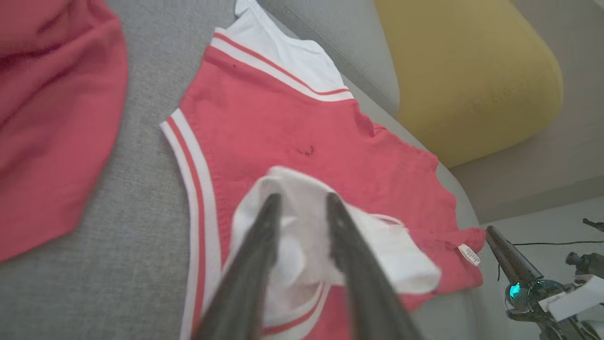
Given the mustard-yellow cushion at (466, 71) and the point at (503, 211), return the one farther from the camera. the point at (503, 211)
Compare the point at (302, 139) with the point at (126, 55): which one is closer to the camera? the point at (126, 55)
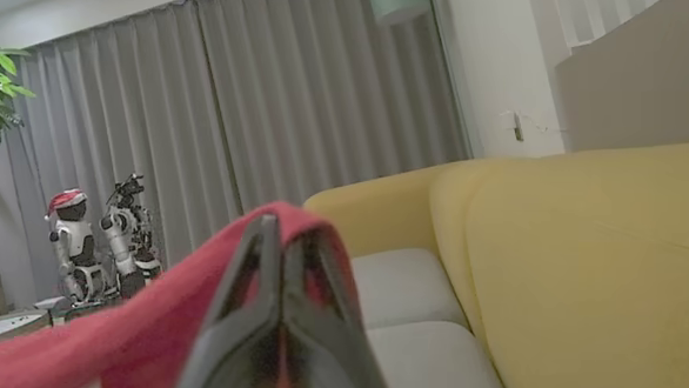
Given the point at (480, 341) and the point at (570, 360), return the one farther from the camera. the point at (480, 341)
Compare the point at (520, 239) with the point at (245, 61): which one is closer to the camera? the point at (520, 239)
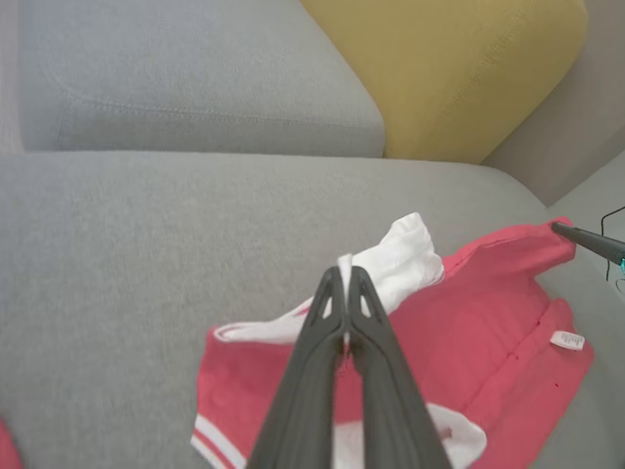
Given the point at (514, 171) and the yellow cushion at (448, 64), return the one farther from the camera. the point at (514, 171)
Compare the point at (90, 385) with the point at (607, 122): which one is closer to the camera? the point at (90, 385)
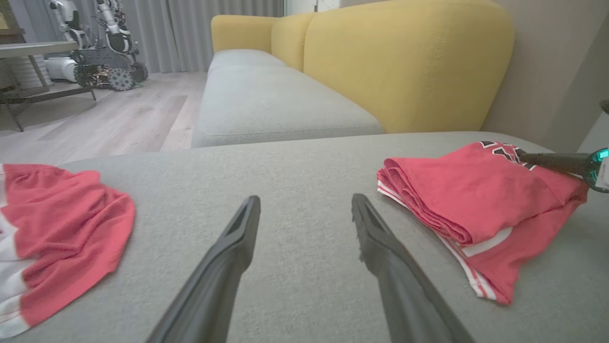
Given the jersey at (476, 190) and the yellow backrest at (404, 61), return the one farther from the camera. the yellow backrest
Compare the point at (287, 248) with the point at (191, 207): which one is closer to the camera? the point at (287, 248)
